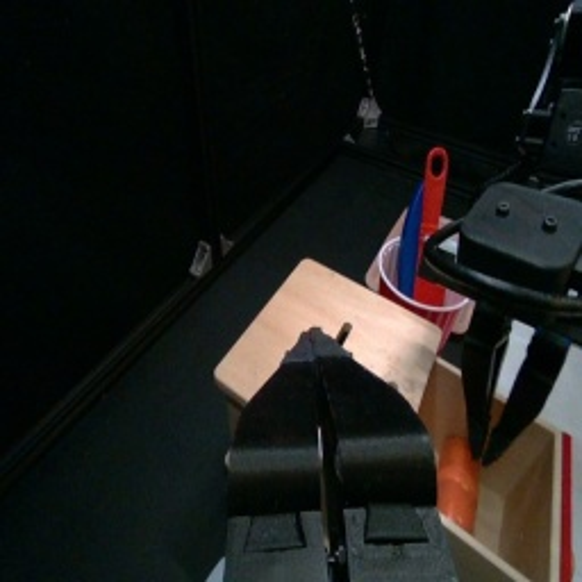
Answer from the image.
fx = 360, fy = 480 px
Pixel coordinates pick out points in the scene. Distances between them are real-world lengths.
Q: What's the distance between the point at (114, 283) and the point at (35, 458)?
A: 151 millimeters
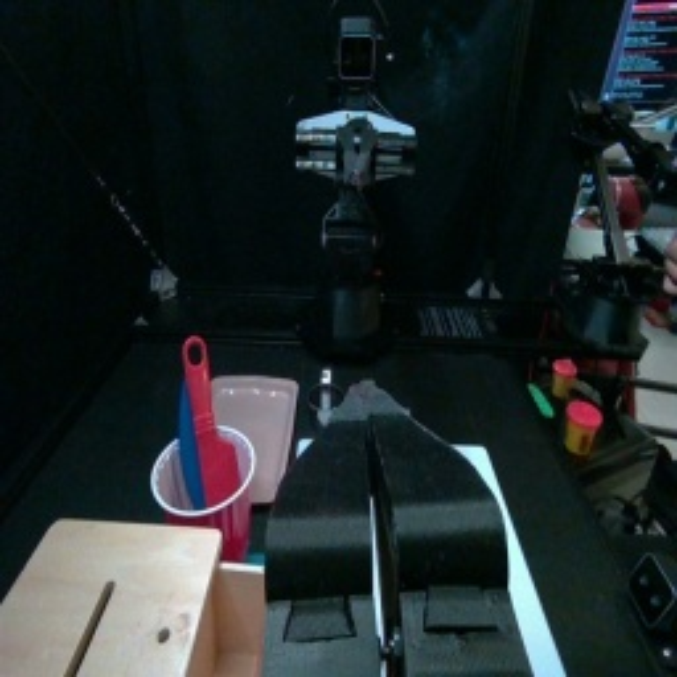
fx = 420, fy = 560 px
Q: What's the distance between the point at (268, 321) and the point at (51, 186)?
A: 393 millimeters
